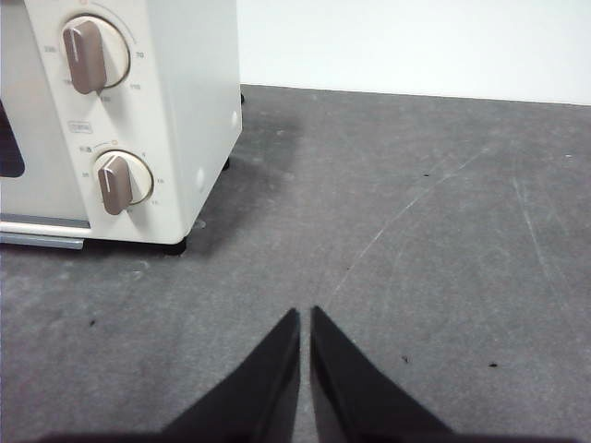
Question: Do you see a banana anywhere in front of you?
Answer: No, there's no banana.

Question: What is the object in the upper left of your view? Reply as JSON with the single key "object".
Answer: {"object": "toaster oven"}

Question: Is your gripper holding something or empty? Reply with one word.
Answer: Empty

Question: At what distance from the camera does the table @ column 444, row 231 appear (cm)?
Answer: 36 cm.

